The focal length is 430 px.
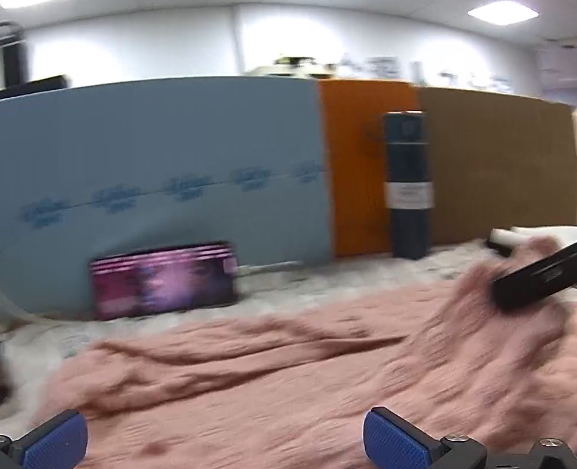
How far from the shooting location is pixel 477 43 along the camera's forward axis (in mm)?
4836

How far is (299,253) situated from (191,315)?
0.664 feet

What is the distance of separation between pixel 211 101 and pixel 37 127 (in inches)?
8.21

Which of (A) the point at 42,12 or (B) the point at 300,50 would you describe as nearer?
(A) the point at 42,12

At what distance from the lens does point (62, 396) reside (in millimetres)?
202

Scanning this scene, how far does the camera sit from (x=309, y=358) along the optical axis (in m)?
0.297

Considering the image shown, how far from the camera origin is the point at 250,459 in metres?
0.170

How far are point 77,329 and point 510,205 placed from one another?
75.3 centimetres

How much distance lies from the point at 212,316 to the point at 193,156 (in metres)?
0.196

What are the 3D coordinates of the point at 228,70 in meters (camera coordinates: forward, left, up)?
(3.899, 0.523, 1.574)

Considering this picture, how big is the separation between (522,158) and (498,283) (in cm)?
67.2

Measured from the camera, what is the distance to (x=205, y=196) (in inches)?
20.35

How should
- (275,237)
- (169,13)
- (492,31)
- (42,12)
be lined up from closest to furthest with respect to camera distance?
(275,237) → (42,12) → (169,13) → (492,31)

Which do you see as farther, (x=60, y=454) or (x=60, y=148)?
(x=60, y=148)

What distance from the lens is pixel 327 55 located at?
4.201m

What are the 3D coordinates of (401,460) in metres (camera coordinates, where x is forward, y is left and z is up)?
(0.102, -0.032, -0.059)

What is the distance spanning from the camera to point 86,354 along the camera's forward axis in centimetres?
25.7

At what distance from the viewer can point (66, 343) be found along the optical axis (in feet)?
1.163

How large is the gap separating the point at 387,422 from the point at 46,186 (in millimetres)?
432

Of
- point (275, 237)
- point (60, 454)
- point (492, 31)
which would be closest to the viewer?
point (60, 454)

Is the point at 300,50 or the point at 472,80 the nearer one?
the point at 300,50

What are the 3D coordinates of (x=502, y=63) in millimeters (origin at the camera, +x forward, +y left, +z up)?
(4995, -2903, 2371)

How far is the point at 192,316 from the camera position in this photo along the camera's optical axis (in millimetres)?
432
